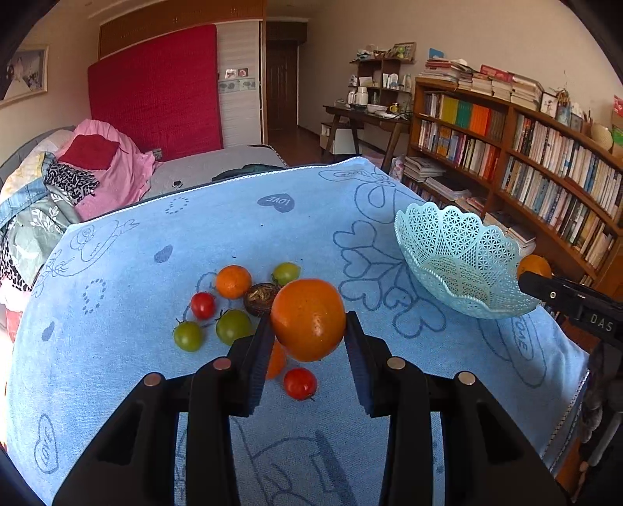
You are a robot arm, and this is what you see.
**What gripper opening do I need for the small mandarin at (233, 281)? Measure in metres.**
approximately 0.037m

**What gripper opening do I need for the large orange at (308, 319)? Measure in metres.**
approximately 0.035m

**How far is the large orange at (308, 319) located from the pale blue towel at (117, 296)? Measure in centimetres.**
approximately 28.7cm

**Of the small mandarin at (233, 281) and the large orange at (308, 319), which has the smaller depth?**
the large orange

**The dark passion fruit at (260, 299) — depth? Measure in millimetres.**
approximately 232mm

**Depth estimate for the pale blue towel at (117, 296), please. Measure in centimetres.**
approximately 23.8cm

